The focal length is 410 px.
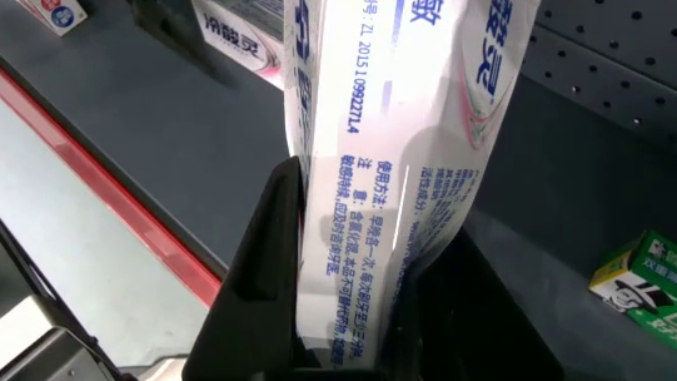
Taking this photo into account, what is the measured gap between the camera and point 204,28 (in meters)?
0.377

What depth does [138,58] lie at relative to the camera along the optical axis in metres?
0.403

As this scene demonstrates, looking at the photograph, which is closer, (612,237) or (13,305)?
(612,237)

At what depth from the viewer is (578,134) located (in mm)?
344

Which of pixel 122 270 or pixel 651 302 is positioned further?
pixel 122 270

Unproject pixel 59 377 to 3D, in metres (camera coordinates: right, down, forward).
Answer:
(-0.284, 0.190, 0.401)

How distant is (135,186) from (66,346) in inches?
8.19

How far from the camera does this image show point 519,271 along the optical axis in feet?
0.992

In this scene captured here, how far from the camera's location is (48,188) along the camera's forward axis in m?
1.295

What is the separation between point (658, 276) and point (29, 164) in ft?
5.422

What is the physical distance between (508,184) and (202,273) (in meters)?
0.251

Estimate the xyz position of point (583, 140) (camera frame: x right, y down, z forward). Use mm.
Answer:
(200, -41, 341)

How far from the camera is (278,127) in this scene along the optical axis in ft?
1.172

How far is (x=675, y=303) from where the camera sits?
9.53 inches

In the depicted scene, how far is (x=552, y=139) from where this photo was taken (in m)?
0.343

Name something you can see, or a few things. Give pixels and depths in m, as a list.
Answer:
- green box (667, 282): 0.243 m

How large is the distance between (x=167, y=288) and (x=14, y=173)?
71.5 centimetres

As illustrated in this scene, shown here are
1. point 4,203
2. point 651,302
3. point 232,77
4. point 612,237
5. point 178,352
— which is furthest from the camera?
point 4,203
